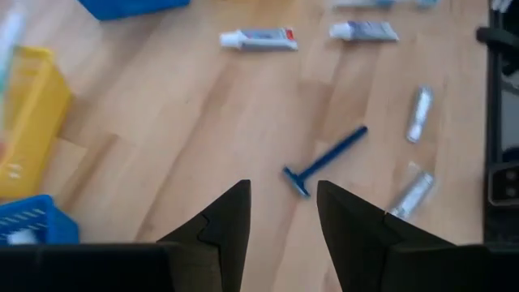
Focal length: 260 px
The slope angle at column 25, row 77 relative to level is 51°.
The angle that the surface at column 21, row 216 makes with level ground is 75°.
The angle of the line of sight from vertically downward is 23°.
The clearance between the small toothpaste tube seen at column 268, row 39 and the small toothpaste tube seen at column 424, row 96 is 16.2 centimeters.
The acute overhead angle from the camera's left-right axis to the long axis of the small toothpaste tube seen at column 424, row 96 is 65°.
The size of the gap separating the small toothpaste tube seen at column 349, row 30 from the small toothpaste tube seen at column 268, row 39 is 4.7 centimeters.
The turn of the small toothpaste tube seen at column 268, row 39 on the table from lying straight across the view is 6°.
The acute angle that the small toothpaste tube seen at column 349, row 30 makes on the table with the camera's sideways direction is 7°.
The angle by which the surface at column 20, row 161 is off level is 80°.
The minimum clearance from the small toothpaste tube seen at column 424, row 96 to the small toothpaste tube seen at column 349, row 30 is 8.1 centimeters.
